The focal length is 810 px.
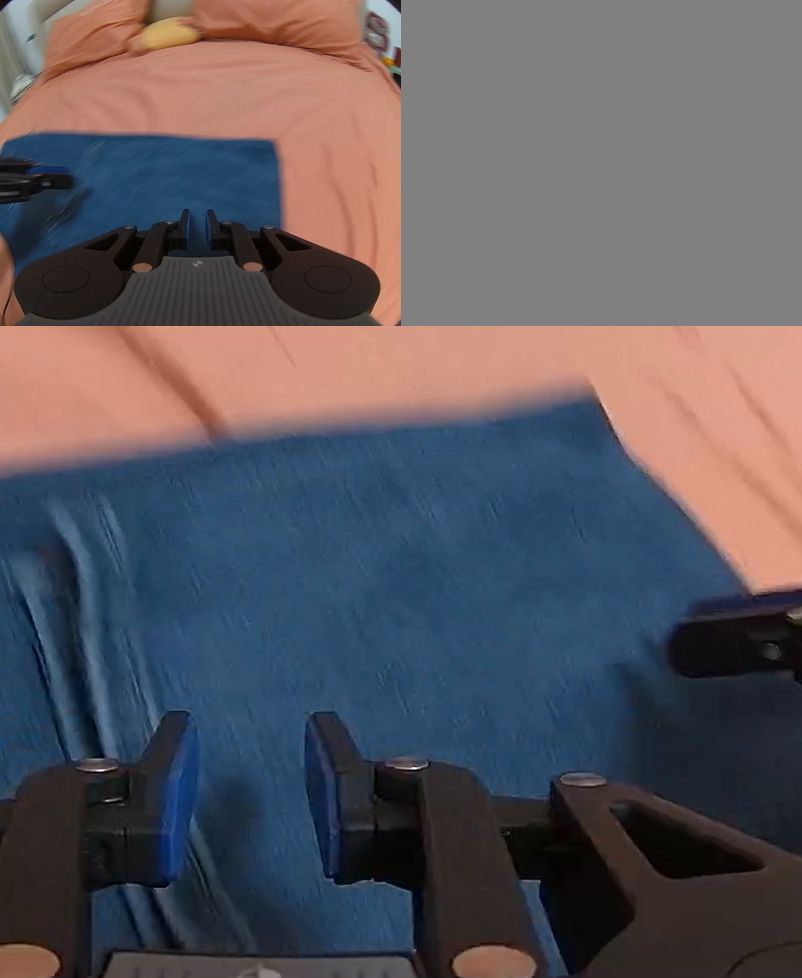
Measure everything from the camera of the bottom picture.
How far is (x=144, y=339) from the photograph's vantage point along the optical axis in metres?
0.305

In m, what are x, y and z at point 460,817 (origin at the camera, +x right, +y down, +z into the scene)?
(0.007, 0.020, 0.094)

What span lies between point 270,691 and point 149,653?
33mm

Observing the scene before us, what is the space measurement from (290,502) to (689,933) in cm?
19.7

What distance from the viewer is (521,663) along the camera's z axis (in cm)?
23.9

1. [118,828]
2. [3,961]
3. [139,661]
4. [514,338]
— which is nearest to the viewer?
[3,961]

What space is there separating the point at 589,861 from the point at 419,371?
0.317 meters

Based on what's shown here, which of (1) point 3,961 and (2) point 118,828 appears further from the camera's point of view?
(2) point 118,828

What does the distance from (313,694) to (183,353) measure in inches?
7.20

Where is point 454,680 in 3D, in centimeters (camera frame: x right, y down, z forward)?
(1.5, 0.8, 22.7)

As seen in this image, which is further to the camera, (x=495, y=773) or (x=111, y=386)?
(x=111, y=386)

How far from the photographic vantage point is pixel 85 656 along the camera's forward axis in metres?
0.186

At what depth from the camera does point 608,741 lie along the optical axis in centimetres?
23.4

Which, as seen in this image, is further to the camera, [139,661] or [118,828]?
[139,661]

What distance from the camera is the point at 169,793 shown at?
0.347 ft

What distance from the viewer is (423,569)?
0.247m

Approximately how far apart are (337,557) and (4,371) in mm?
161

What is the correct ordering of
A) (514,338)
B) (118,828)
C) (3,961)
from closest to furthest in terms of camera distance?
(3,961) < (118,828) < (514,338)

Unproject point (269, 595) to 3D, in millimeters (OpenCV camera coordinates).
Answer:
(-37, -16, 220)

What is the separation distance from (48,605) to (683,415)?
1.254 feet

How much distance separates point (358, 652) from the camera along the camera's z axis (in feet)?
0.723

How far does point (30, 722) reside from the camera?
0.571ft

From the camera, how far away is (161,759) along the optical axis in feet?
0.376
